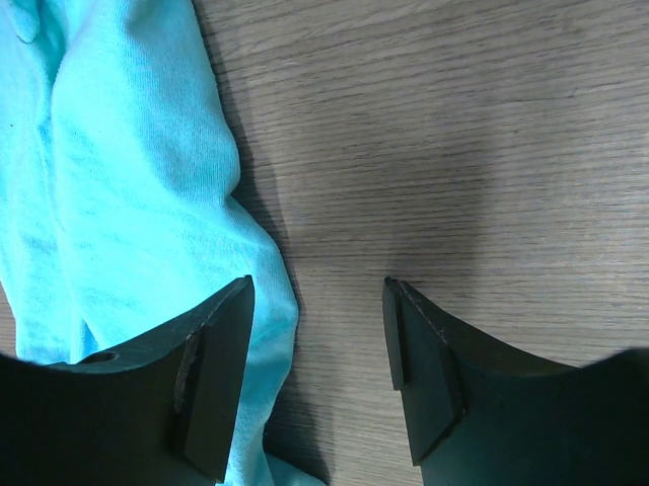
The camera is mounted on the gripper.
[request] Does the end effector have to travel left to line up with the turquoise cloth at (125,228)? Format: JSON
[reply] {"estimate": true}
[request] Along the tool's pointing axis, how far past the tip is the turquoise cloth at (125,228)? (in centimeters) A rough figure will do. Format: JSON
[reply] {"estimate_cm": 3}
